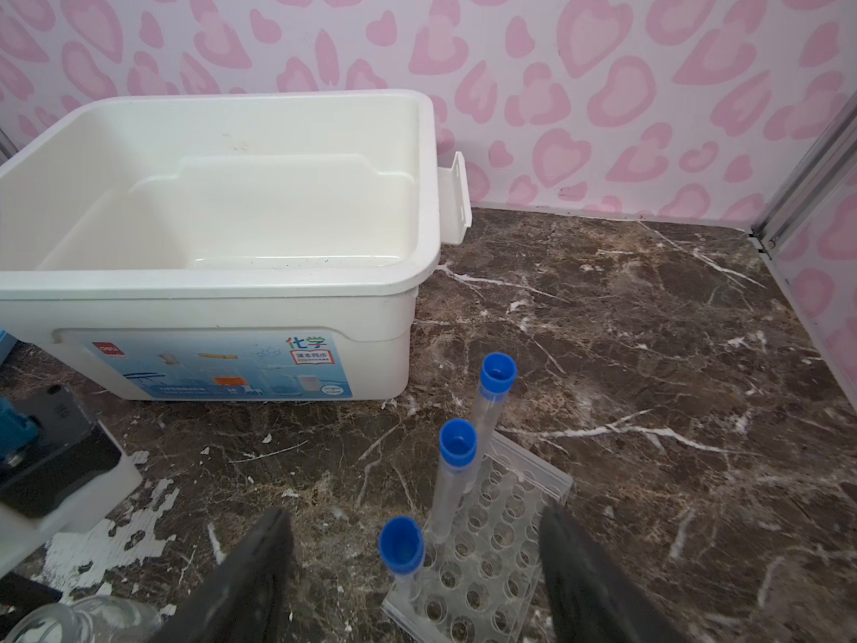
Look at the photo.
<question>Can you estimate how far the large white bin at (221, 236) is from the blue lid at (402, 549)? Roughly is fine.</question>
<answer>41cm</answer>
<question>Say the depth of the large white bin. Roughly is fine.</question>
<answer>43cm</answer>
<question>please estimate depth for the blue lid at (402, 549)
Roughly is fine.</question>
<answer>13cm</answer>
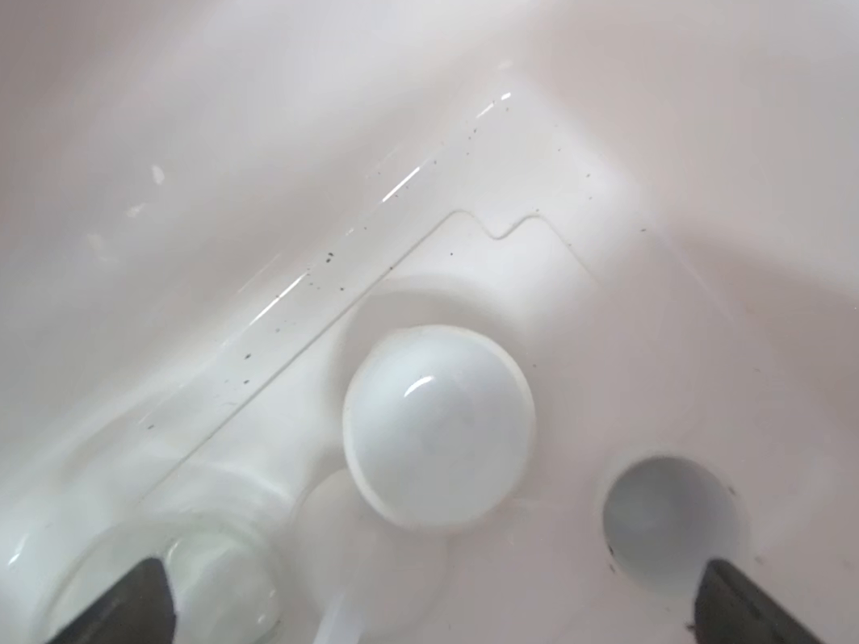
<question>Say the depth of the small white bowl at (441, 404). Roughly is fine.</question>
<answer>21cm</answer>
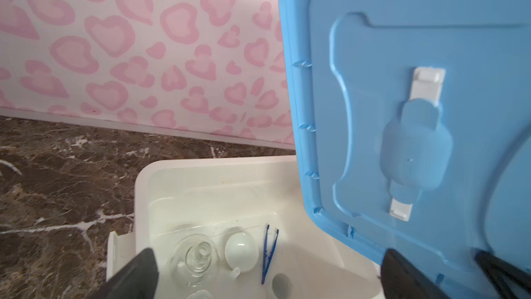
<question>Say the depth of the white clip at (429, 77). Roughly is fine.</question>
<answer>18cm</answer>
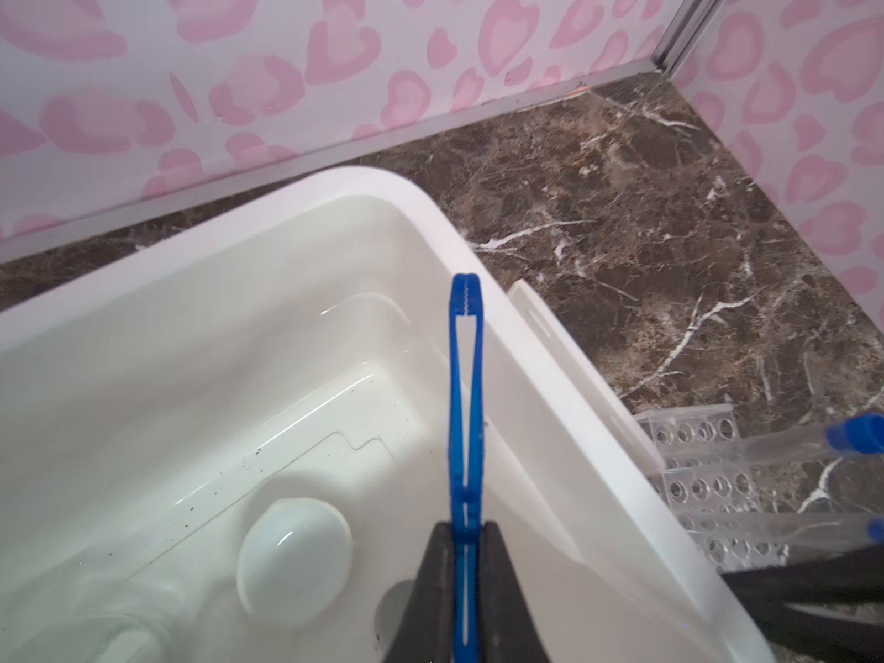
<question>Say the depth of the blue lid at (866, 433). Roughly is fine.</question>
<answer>16cm</answer>
